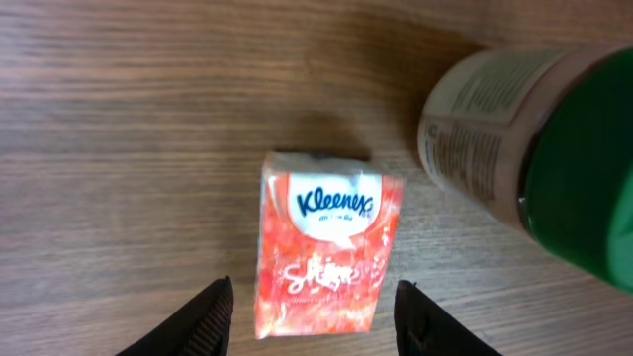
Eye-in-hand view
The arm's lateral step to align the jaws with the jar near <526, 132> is 5.9 cm right.
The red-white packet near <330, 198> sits 3.3 cm from the gripper's fingertips.
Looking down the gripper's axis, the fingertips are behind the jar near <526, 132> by 1.3 cm.
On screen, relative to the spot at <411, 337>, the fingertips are higher.
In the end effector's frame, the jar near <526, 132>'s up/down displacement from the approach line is 4.6 cm up.
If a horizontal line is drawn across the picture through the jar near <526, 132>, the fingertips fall below it.
